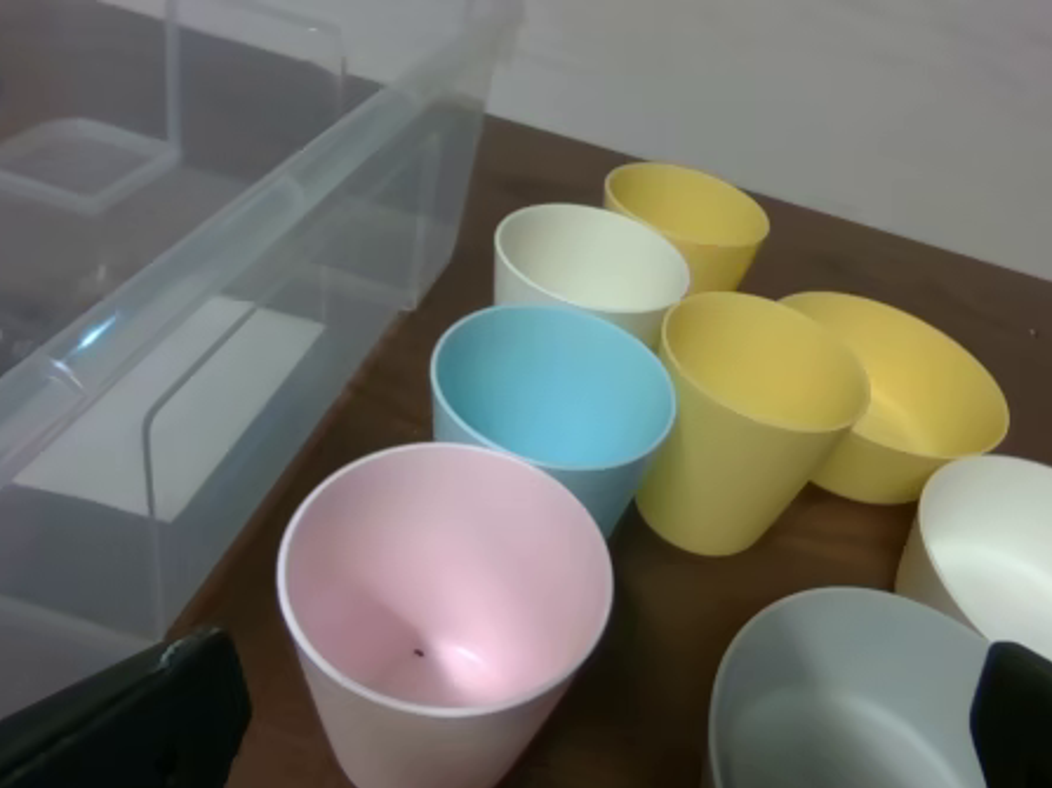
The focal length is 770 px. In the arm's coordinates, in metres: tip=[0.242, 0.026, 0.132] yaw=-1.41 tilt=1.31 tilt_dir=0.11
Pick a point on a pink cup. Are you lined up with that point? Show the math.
Pink cup: pixel (445, 586)
Spot straight below the gripper: below the image
Gap right in the image ~ -0.029 m
Gap up in the image ~ 0.096 m
Image right, in the arm's axes = (cos(yaw), sin(yaw)) = (cos(-1.41), sin(-1.41)) = (0.160, -0.987)
Image up, in the arm's axes = (-sin(yaw), cos(yaw)) = (0.987, 0.160)
Move = gap right * image right + gap up * image up = -0.029 * (0.160, -0.987) + 0.096 * (0.987, 0.160) = (0.090, 0.044) m
Goal = tip + move = (0.242, 0.026) + (0.090, 0.044) = (0.332, 0.070) m
Distance to move = sqrt(0.090**2 + 0.044**2) = 0.100 m
Lined up (within 0.02 m)? 0.100 >= 0.02, so no
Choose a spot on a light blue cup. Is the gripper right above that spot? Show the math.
Light blue cup: pixel (549, 384)
Spot straight below the gripper: below the image
Gap right in the image ~ -0.004 m
Gap up in the image ~ 0.168 m
Image right, in the arm's axes = (cos(yaw), sin(yaw)) = (cos(-1.41), sin(-1.41)) = (0.160, -0.987)
Image up, in the arm's axes = (-sin(yaw), cos(yaw)) = (0.987, 0.160)
Move = gap right * image right + gap up * image up = -0.004 * (0.160, -0.987) + 0.168 * (0.987, 0.160) = (0.165, 0.031) m
Goal = tip + move = (0.242, 0.026) + (0.165, 0.031) = (0.407, 0.057) m
Distance to move = sqrt(0.165**2 + 0.031**2) = 0.168 m
Lined up (within 0.02 m)? 0.168 >= 0.02, so no
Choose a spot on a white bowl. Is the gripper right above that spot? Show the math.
White bowl: pixel (1036, 561)
Spot straight below the gripper: below the image
Gap right in the image ~ 0.219 m
Gap up in the image ~ 0.167 m
Image right, in the arm's axes = (cos(yaw), sin(yaw)) = (cos(-1.41), sin(-1.41)) = (0.160, -0.987)
Image up, in the arm's axes = (-sin(yaw), cos(yaw)) = (0.987, 0.160)
Move = gap right * image right + gap up * image up = 0.219 * (0.160, -0.987) + 0.167 * (0.987, 0.160) = (0.200, -0.189) m
Goal = tip + move = (0.242, 0.026) + (0.200, -0.189) = (0.442, -0.163) m
Distance to move = sqrt(0.200**2 + (-0.189)**2) = 0.275 m
Lined up (within 0.02 m)? 0.275 >= 0.02, so no
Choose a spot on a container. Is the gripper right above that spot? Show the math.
Container: pixel (163, 177)
Spot straight below the gripper: below the image
Gap right in the image ~ -0.221 m
Gap up in the image ~ 0.347 m
Image right, in the arm's axes = (cos(yaw), sin(yaw)) = (cos(-1.41), sin(-1.41)) = (0.160, -0.987)
Image up, in the arm's axes = (-sin(yaw), cos(yaw)) = (0.987, 0.160)
Move = gap right * image right + gap up * image up = -0.221 * (0.160, -0.987) + 0.347 * (0.987, 0.160) = (0.307, 0.274) m
Goal = tip + move = (0.242, 0.026) + (0.307, 0.274) = (0.549, 0.300) m
Distance to move = sqrt(0.307**2 + 0.274**2) = 0.411 m
Lined up (within 0.02 m)? 0.411 >= 0.02, so no
